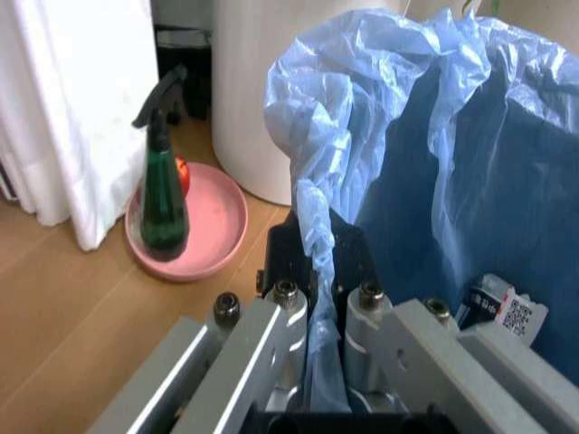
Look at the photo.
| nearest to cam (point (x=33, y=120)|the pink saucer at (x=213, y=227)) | point (x=33, y=120) |
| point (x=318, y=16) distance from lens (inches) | 16.6 |
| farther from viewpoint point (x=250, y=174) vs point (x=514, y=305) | point (x=250, y=174) |
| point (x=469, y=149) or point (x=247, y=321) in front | point (x=247, y=321) |
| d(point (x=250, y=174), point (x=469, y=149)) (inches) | 18.1 |
